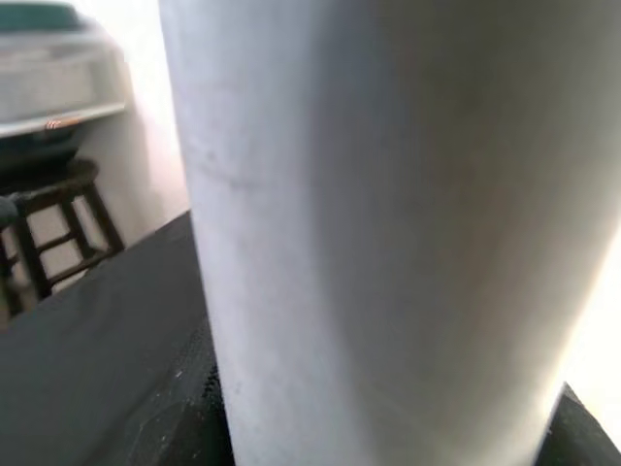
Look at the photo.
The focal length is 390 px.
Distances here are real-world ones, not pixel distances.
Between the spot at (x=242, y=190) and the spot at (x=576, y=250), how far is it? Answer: approximately 45 mm
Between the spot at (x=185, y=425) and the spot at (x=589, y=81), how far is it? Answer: approximately 73 mm
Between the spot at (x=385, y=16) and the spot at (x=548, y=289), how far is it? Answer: approximately 41 mm
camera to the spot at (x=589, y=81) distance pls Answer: approximately 44 mm
